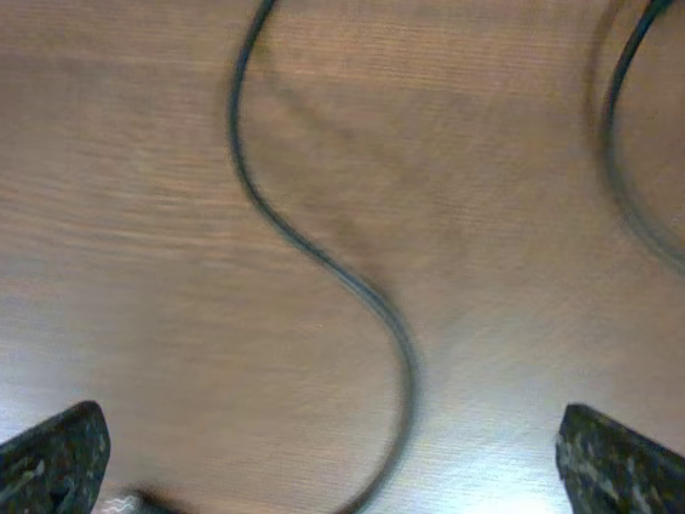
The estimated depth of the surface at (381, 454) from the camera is 26.0 cm.
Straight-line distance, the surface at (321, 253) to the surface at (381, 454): 11.8 cm.
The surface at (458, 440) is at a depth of 25.9 cm.
